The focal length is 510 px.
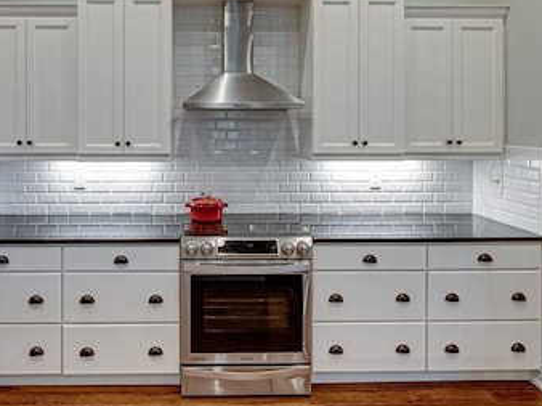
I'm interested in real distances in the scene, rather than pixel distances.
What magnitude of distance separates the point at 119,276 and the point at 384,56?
220 cm

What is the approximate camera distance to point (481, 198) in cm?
401

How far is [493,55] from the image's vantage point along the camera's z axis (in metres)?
3.61

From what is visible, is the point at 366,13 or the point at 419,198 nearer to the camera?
the point at 366,13

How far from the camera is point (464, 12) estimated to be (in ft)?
11.6

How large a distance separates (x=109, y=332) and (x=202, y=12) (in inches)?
89.5

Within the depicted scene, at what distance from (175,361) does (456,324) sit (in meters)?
1.71

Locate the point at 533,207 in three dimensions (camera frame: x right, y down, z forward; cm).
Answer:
(159, 0, 346)

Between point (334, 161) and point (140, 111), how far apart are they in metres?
1.36

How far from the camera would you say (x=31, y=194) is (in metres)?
3.58

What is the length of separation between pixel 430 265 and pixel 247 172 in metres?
1.36

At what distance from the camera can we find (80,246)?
300cm

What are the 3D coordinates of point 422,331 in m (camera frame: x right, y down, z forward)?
(0.89, 0.75, 3.38)

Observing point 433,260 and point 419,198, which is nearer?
point 433,260

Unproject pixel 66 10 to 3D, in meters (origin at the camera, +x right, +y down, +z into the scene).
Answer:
(-1.35, -1.27, 3.11)

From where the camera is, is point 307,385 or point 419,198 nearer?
point 307,385

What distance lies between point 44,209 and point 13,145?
0.60 metres

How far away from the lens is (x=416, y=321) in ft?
11.1

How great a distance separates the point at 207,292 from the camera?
313cm

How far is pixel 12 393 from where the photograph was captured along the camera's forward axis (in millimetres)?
3051

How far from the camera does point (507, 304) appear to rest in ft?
11.3
